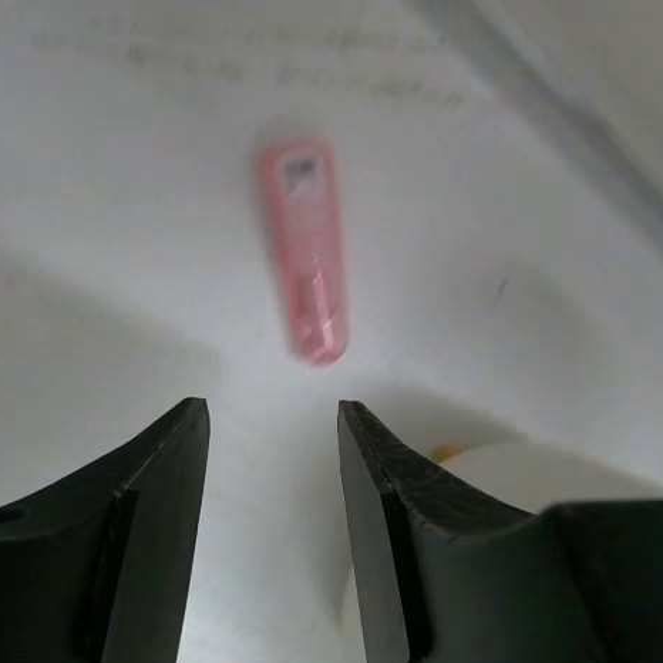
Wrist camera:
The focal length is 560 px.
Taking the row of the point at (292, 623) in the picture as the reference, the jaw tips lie above it.
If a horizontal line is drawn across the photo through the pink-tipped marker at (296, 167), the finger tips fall below it.
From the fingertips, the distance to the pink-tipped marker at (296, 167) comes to 109mm.
